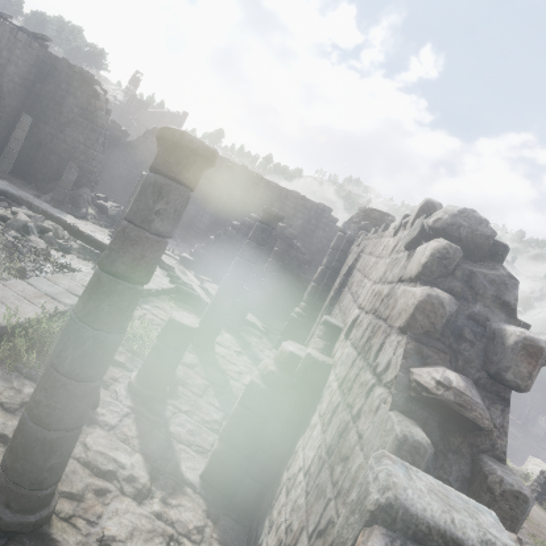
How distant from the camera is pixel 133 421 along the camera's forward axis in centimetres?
667

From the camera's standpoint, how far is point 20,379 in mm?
6043

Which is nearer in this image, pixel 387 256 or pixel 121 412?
pixel 387 256

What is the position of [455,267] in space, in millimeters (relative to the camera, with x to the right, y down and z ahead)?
(1498, -74, 3684)

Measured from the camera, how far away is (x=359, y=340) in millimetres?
4902

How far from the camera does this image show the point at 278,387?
6.14m

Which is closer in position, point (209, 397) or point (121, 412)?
point (121, 412)

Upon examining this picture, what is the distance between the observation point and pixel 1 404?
17.7 ft

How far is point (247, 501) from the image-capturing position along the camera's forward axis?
6.03 meters

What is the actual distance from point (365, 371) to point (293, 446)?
2.23m

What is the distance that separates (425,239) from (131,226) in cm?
285

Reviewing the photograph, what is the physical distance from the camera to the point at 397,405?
118 inches

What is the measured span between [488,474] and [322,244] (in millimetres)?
27524

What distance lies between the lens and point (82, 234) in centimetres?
1530

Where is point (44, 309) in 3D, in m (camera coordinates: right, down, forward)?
(-4.00, 0.61, 7.11)

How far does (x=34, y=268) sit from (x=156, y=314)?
3392 millimetres

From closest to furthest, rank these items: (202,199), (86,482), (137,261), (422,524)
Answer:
(422,524)
(137,261)
(86,482)
(202,199)

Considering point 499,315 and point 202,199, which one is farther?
point 202,199

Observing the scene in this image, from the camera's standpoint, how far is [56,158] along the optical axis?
21519 mm

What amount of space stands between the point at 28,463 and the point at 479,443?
3.71 meters

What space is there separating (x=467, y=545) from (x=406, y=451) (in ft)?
3.60

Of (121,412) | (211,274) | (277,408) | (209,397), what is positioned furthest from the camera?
(211,274)

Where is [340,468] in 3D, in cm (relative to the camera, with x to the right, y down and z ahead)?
(49, 144, 340)
